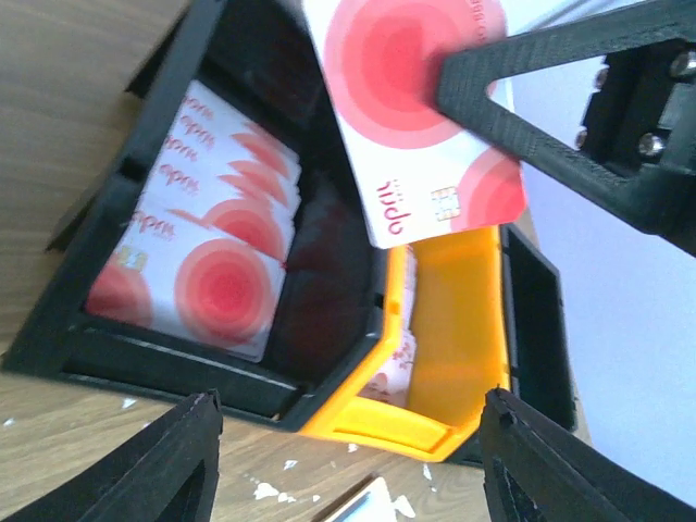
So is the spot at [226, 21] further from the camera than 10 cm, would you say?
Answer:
Yes.
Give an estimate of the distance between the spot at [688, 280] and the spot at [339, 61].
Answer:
61.3 cm.
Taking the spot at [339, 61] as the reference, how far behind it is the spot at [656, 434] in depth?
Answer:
44.8 cm.
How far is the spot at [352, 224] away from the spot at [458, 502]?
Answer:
24.6 cm.
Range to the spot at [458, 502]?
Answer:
32.7 cm.
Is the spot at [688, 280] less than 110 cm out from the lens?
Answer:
Yes.
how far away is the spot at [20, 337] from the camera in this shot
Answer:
12.7 cm.
